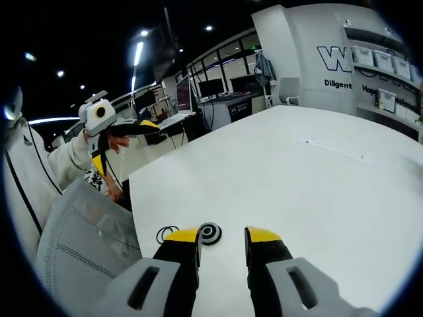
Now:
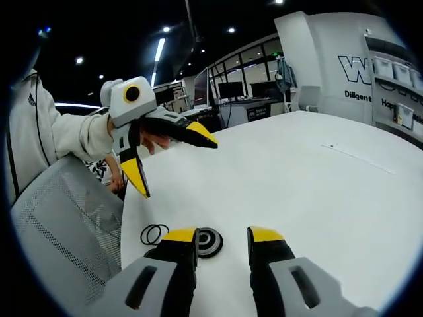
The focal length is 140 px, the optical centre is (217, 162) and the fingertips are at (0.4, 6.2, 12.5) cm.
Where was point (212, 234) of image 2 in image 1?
[213, 227]
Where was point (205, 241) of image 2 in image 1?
[208, 232]
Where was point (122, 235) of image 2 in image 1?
[139, 239]
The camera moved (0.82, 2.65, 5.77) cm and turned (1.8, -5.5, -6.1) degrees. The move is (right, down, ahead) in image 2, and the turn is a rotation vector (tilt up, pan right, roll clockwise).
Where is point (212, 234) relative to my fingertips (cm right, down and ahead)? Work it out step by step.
Same point in image 1: (213, 227)
Lens distortion: small
With the camera's turn undone = (213, 227) rotated by (-1.8, 5.5, 6.1) degrees = (219, 232)
Shift in x = 219 - 212 = 7 px, too small to triangulate
Depth by eye ≈ 16.0 cm
Right of the camera ≈ -0.7 cm
Down from the camera ≈ 9.2 cm
Offset = (right, down, depth) - fingertips = (-0.7, 9.2, 16.0) - (0.4, 6.2, 12.5) = (-1.1, 3.0, 3.5) cm
Would closing now pinch that exact spot? no
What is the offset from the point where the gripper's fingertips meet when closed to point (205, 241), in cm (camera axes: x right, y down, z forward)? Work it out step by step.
Same point in image 1: (208, 232)
Lens distortion: too large to triangulate
Depth by eye ≈ 15.2 cm
Right of the camera ≈ -1.4 cm
Down from the camera ≈ 9.8 cm
Offset = (right, down, depth) - fingertips = (-1.4, 9.8, 15.2) - (0.4, 6.2, 12.5) = (-1.8, 3.6, 2.7) cm
Would closing now pinch that exact spot? no
